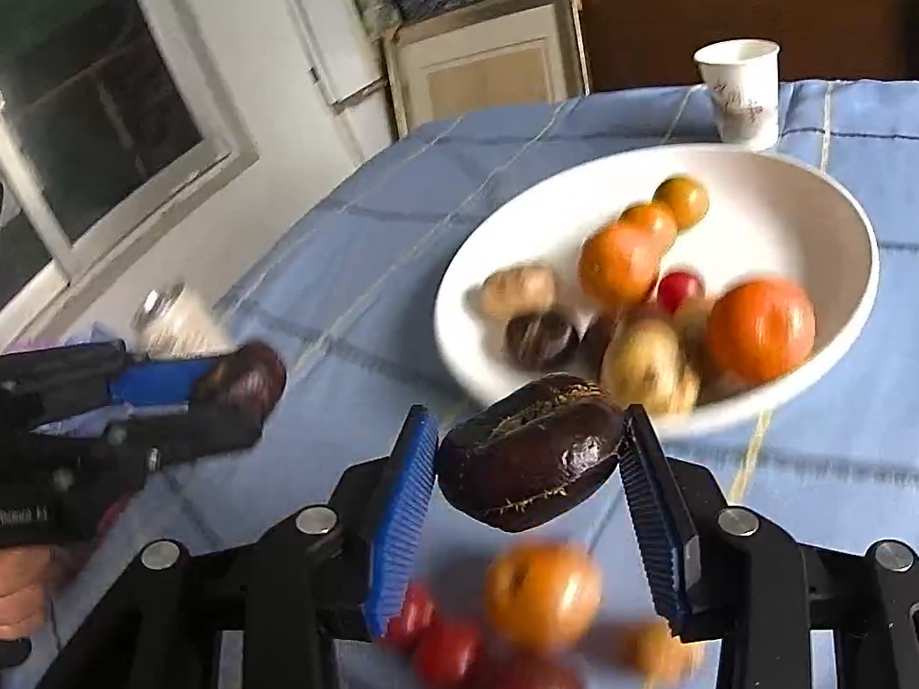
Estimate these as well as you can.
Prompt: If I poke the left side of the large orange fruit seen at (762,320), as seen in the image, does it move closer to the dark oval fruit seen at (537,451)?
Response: no

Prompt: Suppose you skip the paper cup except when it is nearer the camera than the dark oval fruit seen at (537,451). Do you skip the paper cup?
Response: yes

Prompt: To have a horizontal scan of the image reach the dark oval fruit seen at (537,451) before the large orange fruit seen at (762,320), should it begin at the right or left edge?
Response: left

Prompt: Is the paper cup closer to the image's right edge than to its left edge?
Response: yes

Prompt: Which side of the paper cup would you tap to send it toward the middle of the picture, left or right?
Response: right

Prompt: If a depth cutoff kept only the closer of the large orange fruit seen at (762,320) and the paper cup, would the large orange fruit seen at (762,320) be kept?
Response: yes

